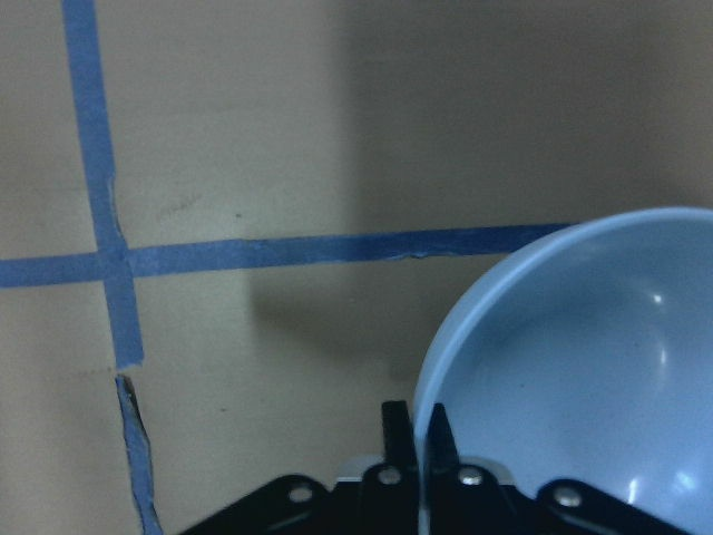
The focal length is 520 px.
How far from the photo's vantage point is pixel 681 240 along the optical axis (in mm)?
161

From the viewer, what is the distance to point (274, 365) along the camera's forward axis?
196 mm

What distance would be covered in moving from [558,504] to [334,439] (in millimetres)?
114

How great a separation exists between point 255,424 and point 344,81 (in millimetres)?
131

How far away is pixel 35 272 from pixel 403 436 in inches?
5.53

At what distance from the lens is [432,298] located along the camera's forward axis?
19.5cm

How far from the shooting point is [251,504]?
105mm

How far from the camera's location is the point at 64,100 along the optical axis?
6.70 inches

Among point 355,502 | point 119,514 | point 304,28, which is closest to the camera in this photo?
point 355,502

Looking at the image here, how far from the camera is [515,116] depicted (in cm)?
18.3

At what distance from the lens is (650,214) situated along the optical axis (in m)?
0.155

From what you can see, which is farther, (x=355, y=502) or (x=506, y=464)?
(x=506, y=464)

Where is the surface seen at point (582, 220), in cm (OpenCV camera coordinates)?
(8.4, -1.9, 19.4)

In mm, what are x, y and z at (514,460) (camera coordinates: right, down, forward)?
(55, 68, 183)

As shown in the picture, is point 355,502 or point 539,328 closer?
point 355,502

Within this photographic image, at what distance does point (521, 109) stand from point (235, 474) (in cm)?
17.6

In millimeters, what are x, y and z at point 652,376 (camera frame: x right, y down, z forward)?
(103, 37, 181)

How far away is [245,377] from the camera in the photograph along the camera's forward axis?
0.196m

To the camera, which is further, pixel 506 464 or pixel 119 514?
pixel 119 514

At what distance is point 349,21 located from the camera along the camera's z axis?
6.78 inches

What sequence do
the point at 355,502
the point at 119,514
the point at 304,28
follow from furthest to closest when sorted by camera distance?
1. the point at 119,514
2. the point at 304,28
3. the point at 355,502

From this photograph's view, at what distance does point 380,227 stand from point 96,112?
10.4 centimetres

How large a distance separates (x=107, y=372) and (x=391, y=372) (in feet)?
0.349
